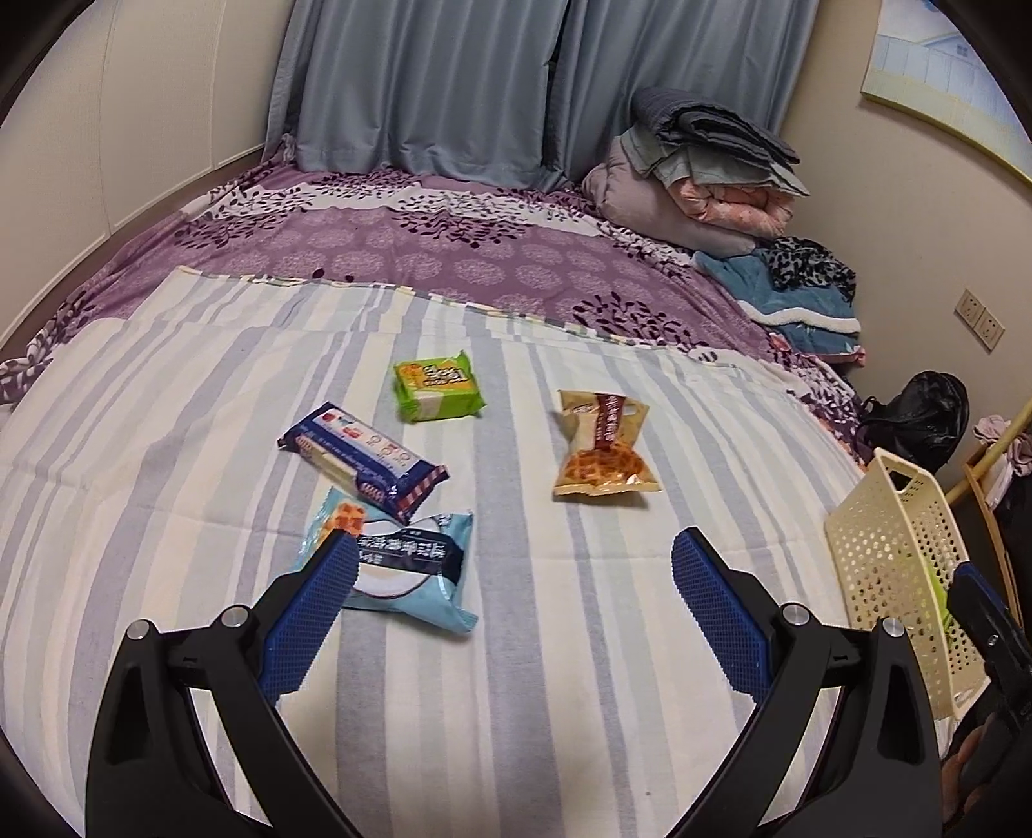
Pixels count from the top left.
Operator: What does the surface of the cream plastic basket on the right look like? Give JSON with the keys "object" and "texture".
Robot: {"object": "cream plastic basket", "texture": "perforated with many small holes"}
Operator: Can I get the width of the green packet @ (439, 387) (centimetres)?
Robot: 7.0
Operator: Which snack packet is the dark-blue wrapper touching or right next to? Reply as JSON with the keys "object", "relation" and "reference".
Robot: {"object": "dark-blue wrapper", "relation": "next to", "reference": "light-blue packet"}
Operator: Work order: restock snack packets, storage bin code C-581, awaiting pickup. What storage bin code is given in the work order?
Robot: C-581
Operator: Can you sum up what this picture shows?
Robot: A two-fingered gripper reaches over a bed where several wrapped snacks are laid out, with curtains, folded bedding and a plastic basket around it.
